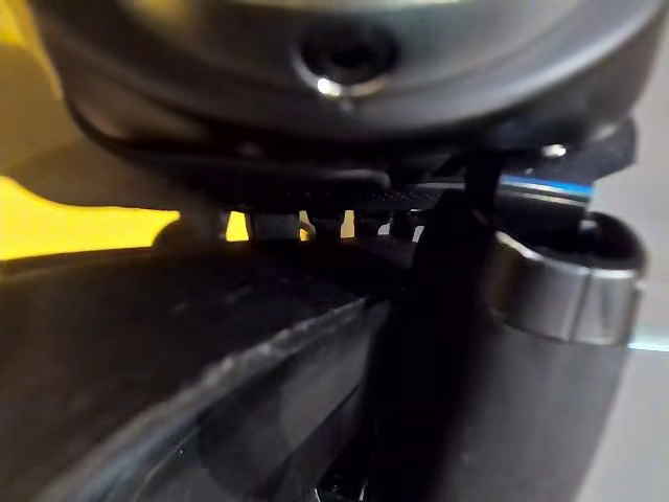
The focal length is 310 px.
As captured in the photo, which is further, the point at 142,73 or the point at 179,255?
the point at 179,255

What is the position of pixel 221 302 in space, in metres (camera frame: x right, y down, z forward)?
(-0.025, 0.007, 0.061)

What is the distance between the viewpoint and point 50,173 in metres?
0.07

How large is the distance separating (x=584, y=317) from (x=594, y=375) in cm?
1.0

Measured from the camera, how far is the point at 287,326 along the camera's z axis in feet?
0.19

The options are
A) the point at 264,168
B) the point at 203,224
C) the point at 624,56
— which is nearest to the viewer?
the point at 624,56

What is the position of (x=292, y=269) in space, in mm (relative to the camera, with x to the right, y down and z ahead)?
(-13, 0, 74)

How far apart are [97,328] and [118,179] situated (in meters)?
0.04

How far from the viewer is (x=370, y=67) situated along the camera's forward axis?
0.04m

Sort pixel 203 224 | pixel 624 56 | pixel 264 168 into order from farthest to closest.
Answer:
pixel 203 224 → pixel 264 168 → pixel 624 56

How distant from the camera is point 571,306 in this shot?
46 millimetres

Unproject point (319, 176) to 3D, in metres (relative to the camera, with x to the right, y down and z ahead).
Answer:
(-0.006, -0.019, 0.063)

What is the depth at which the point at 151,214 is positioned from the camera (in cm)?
9.9

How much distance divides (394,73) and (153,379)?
0.06m

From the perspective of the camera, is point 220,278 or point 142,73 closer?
point 142,73

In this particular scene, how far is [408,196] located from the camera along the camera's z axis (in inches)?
2.89

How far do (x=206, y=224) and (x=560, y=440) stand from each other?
112mm

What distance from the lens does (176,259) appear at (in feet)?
0.23

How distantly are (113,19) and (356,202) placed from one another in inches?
2.19

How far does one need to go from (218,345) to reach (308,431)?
2.7cm

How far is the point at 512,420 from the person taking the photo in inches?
2.04

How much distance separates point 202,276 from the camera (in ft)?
0.22

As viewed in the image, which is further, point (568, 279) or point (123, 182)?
point (123, 182)
